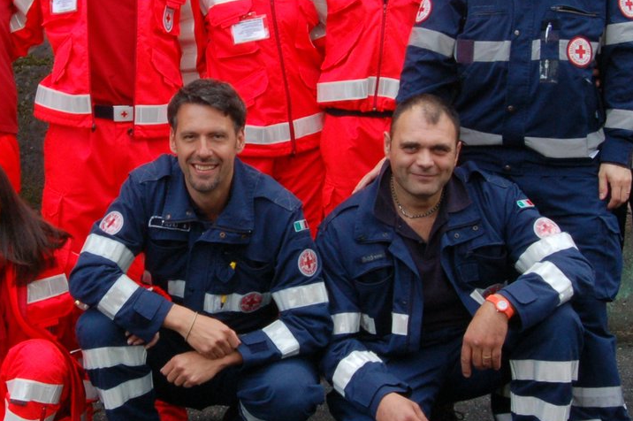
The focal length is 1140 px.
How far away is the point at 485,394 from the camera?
158 inches

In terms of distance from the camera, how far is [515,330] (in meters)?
3.81

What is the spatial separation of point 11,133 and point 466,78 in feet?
5.83

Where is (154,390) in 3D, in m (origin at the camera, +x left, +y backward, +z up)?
(0.56, -3.97, -0.62)

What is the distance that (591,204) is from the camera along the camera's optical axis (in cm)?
409

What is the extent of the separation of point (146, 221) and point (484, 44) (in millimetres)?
1322

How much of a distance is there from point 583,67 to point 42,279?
200 centimetres

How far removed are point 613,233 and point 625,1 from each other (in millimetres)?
805

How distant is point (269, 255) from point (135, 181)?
0.53m

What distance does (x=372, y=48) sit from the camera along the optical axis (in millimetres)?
4355

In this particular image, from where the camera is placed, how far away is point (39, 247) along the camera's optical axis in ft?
12.8

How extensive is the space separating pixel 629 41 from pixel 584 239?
0.70 m

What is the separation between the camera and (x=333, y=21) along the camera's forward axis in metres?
4.46

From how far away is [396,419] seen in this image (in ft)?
11.9

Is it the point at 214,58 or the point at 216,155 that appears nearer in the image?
the point at 216,155

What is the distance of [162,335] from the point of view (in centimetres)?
393

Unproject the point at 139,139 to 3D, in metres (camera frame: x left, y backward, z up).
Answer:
(0.69, -4.43, 0.28)

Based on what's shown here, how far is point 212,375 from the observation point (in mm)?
3786

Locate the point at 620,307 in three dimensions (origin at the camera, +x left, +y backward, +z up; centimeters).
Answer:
(-151, -604, -48)
